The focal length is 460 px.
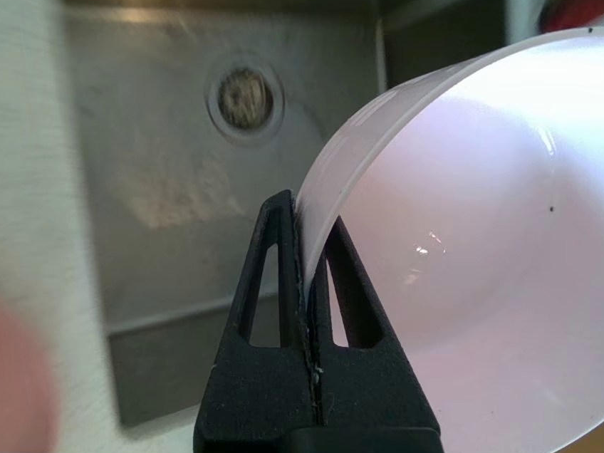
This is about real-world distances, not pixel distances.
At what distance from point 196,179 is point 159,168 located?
4.9cm

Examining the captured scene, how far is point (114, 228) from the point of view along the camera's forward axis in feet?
1.734

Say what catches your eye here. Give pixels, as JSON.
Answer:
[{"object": "bowl", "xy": [504, 251]}]

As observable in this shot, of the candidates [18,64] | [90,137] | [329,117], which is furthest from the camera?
[329,117]

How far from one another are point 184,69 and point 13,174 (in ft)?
1.072

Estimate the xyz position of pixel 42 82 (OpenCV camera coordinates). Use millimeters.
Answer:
(-175, -97, 296)

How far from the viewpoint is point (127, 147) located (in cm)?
53.3

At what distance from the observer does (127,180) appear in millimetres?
535

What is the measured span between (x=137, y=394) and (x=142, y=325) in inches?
7.56

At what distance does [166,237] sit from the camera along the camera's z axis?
0.562 m

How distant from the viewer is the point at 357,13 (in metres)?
0.658

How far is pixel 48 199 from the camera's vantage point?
0.979ft

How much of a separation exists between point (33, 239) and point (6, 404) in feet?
0.353

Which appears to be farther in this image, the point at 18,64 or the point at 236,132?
the point at 236,132

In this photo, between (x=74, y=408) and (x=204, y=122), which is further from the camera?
(x=204, y=122)

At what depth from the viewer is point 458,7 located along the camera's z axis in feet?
2.021

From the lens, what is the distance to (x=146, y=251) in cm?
55.0

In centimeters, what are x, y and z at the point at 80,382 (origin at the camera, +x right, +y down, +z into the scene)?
(-16.1, 11.3, 32.0)
